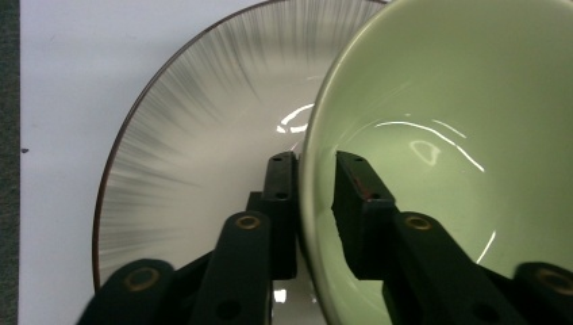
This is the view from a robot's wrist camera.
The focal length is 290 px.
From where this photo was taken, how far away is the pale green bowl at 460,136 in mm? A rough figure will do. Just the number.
119
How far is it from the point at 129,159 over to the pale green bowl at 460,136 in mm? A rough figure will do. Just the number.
125
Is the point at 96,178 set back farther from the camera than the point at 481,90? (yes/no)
yes
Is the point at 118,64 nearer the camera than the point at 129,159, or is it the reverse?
point at 129,159
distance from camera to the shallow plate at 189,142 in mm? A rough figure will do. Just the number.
115
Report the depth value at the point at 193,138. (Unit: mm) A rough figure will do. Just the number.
116
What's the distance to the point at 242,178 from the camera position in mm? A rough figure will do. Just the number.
126
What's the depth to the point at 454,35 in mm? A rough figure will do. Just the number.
86
